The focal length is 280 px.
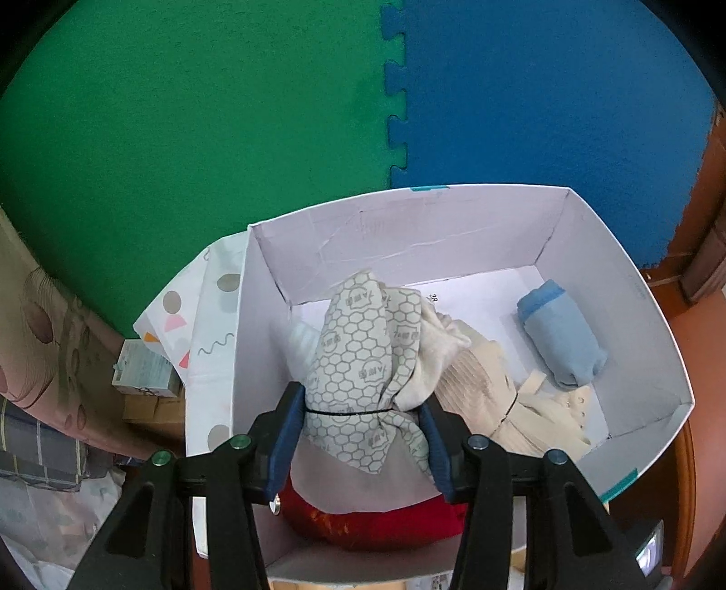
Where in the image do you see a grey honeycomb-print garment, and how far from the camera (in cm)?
(363, 359), 10.2 cm

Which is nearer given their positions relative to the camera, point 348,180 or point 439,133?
point 439,133

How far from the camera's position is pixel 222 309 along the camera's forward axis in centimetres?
28.0

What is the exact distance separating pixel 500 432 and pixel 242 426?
0.146 meters

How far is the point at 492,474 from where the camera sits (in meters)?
0.059

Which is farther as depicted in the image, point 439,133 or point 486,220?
point 439,133

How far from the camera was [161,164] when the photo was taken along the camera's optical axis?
260mm

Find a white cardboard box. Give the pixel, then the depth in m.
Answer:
(409, 236), 0.226 m

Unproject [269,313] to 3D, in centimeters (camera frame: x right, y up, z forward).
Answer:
(-6.6, -0.1, 20.2)

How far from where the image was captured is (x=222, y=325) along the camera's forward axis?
271 millimetres

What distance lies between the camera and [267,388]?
0.529 feet

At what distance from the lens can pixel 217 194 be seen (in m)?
0.319

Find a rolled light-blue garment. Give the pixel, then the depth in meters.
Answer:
(563, 336), 0.184 meters

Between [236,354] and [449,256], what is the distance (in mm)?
205

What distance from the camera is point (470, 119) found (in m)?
0.270

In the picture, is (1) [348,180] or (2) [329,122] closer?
(2) [329,122]

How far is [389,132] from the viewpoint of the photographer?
287mm

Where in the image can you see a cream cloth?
(436, 345)

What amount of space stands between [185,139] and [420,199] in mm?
294

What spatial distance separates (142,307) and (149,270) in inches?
4.74

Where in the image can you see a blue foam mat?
(545, 100)

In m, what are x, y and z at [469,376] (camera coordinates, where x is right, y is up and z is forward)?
(0.068, -0.039, 0.157)

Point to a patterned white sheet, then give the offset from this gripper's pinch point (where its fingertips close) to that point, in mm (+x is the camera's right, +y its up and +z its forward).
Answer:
(200, 327), offset (-171, 19, 138)
